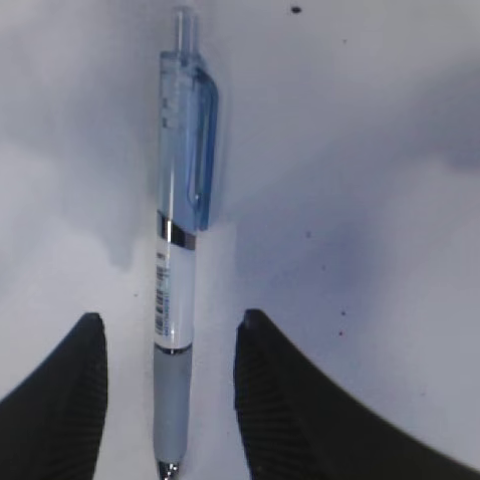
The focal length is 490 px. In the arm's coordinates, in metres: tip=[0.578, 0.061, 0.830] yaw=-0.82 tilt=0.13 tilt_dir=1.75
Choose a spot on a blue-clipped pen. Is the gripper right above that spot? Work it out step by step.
Blue-clipped pen: at (176, 252)
Where the gripper would land: (174, 286)
Gap right in the image ≈ 0.001 m
Gap up in the image ≈ 0.010 m
Image right, in the arm's axes = (cos(yaw), sin(yaw)) = (cos(-0.82), sin(-0.82)) = (0.682, -0.731)
Image up, in the arm's axes = (-sin(yaw), cos(yaw)) = (0.731, 0.682)
Move = gap right × image right + gap up × image up = 0.001 × (0.682, -0.731) + 0.010 × (0.731, 0.682) = (0.008, 0.006) m
Target = tip + move = (0.578, 0.061) + (0.008, 0.006) = (0.586, 0.067) m
Distance to move = √(0.008² + 0.006²) = 0.010 m
Lined up (within 0.02 m)? 0.010 < 0.02, so yes
